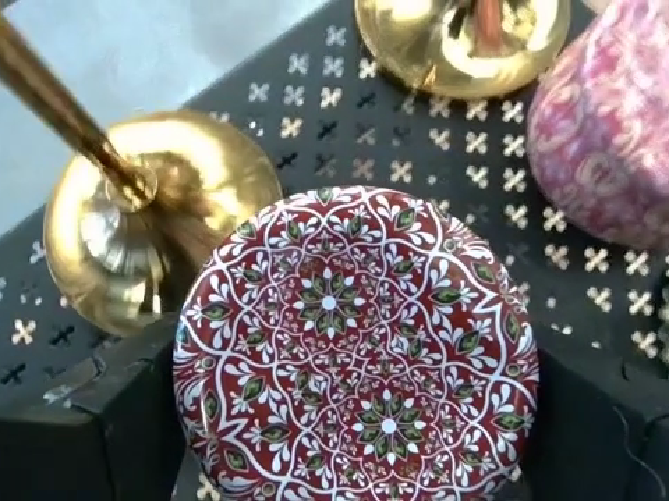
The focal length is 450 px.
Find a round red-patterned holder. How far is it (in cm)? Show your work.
Location: (356, 350)
Edge pixels: (174, 343), (534, 343)
Apparent size = 534 - 174 = 360 px
Actual size ≈ 6.1 cm
Distance = focal length × actual size / apparent size = 450 × 6.1 / 360 = 7.6 cm
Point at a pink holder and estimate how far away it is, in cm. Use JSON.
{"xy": [655, 127], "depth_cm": 9.6}
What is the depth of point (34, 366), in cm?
12.0
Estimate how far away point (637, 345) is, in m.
0.121
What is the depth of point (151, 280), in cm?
10.7
